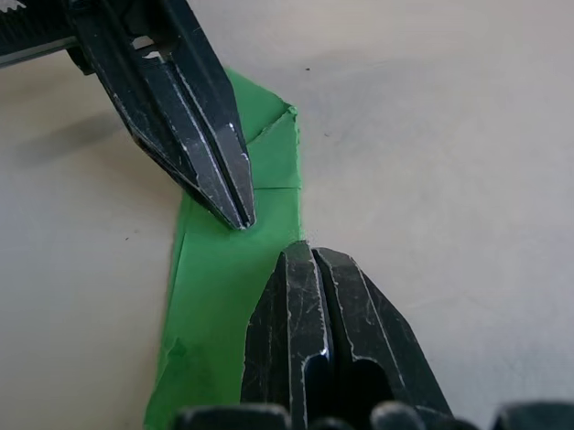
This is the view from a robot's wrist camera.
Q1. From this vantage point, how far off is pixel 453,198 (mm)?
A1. I'd say 118 mm.

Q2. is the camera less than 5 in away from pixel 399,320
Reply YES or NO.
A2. YES

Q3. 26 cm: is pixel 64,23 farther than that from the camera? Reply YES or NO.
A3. NO

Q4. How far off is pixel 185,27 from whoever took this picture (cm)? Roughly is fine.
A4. Around 10 cm.

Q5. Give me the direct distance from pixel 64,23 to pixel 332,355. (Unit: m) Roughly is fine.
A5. Looks like 0.12 m.

